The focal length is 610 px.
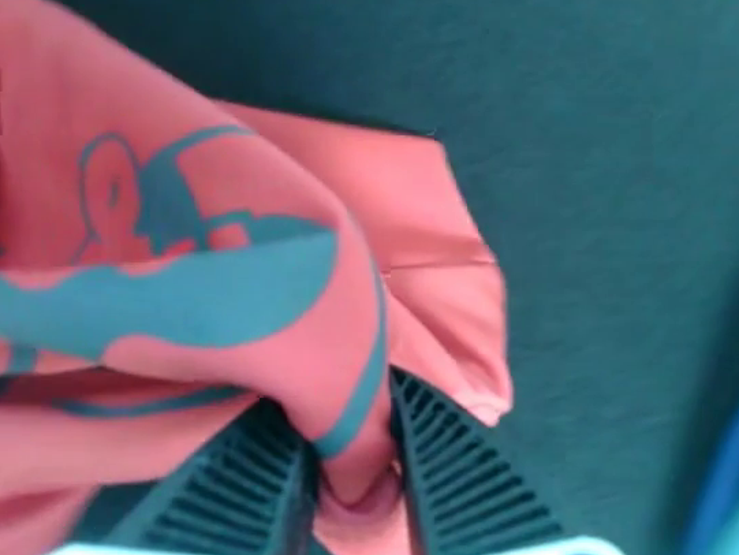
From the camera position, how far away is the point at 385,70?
0.22 metres

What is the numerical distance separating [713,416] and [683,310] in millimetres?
40

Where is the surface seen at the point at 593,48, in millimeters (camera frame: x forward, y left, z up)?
(221, -81, 83)

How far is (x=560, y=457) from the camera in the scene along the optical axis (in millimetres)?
216

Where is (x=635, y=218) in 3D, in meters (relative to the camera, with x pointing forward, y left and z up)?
(0.220, -0.097, 0.022)

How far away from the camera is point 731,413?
21.8 cm

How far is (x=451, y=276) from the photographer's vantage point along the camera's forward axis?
19.6 centimetres

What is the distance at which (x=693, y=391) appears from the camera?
0.22 meters

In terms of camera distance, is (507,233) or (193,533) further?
(507,233)

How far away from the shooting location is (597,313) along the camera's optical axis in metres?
0.22

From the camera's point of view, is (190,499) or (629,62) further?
(629,62)

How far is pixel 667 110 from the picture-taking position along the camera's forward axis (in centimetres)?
22.1

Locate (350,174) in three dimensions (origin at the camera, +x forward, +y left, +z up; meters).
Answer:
(0.192, 0.006, 0.032)

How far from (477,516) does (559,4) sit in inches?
7.67

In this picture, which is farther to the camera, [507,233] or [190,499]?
[507,233]

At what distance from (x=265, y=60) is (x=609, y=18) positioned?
12.4 cm

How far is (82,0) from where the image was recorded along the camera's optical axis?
0.21 m

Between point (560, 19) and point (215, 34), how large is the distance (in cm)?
12.2

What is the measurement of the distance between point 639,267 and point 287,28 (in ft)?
0.49

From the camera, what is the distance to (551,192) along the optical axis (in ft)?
0.72
